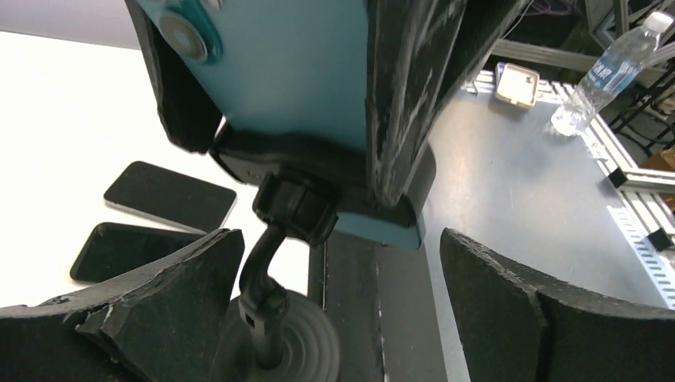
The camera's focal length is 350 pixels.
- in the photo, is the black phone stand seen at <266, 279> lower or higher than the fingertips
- Lower.
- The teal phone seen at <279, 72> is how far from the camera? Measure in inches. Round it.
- 4 inches.
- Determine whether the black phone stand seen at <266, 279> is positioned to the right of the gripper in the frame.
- No.
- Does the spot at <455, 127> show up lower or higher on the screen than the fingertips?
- Higher.
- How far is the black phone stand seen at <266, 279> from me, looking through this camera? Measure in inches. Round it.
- 5 inches.
